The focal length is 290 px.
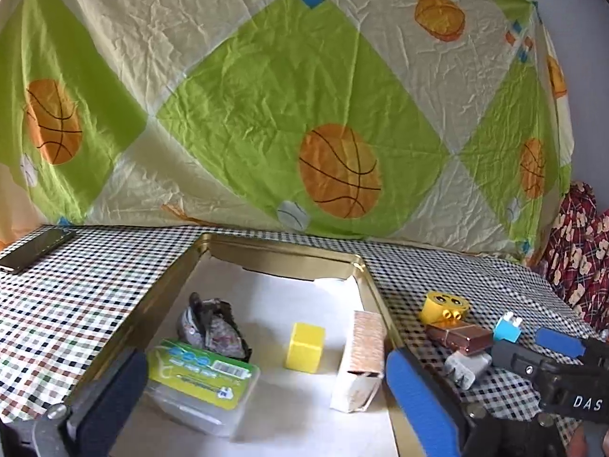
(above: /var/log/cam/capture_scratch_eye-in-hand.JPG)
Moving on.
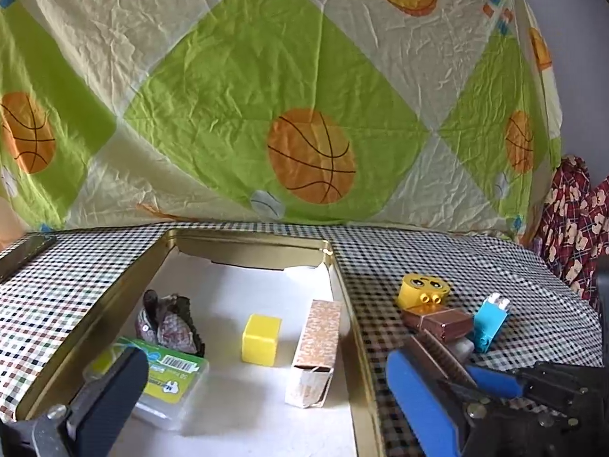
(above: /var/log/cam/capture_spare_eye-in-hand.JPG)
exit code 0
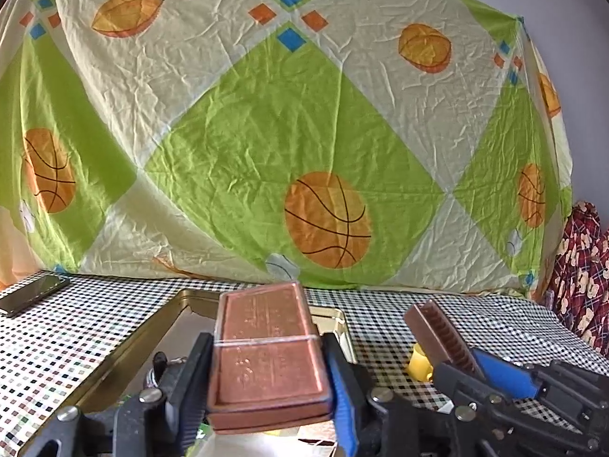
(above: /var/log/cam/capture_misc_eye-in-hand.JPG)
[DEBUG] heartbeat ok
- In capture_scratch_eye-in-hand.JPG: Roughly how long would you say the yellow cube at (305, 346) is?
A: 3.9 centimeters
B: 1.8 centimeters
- A: 3.9 centimeters
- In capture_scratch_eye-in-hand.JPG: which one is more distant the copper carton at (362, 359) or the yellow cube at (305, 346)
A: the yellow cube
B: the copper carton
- A: the yellow cube
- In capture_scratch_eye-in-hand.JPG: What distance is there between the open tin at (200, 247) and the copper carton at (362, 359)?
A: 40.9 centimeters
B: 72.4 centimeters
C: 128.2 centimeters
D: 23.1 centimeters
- D: 23.1 centimeters
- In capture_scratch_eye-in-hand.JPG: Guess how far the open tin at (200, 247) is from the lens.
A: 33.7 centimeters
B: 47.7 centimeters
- A: 33.7 centimeters
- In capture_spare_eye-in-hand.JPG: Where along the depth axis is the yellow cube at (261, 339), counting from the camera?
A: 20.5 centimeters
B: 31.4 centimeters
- A: 20.5 centimeters
